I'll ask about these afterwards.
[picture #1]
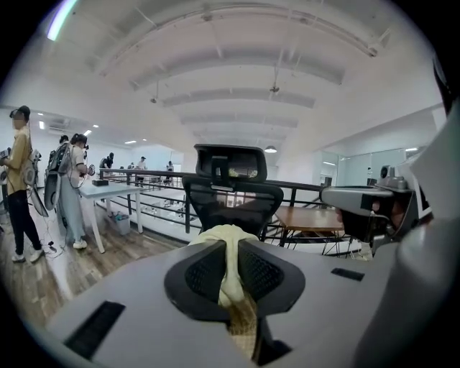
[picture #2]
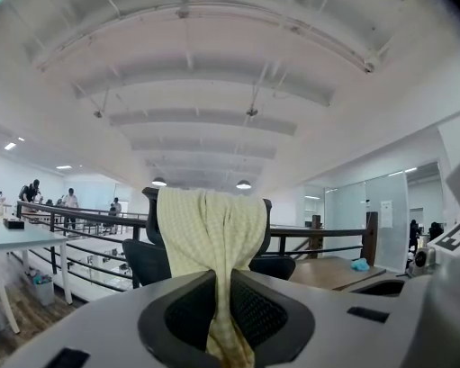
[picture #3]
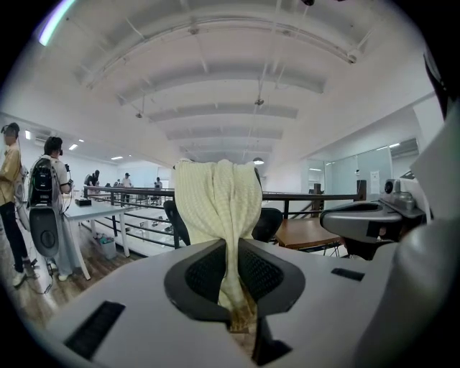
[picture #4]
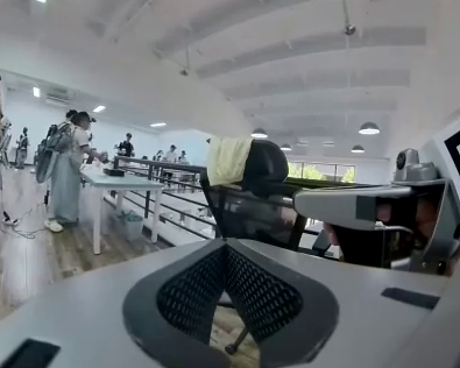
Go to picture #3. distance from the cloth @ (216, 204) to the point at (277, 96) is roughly 3.56 m
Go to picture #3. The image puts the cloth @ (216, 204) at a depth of 0.12 m.
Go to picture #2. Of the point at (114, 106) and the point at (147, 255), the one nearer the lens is the point at (147, 255).
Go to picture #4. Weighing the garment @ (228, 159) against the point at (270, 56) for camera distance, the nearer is the garment @ (228, 159).
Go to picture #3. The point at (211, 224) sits 0.11 m from the camera.
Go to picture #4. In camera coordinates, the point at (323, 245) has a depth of 0.87 m.
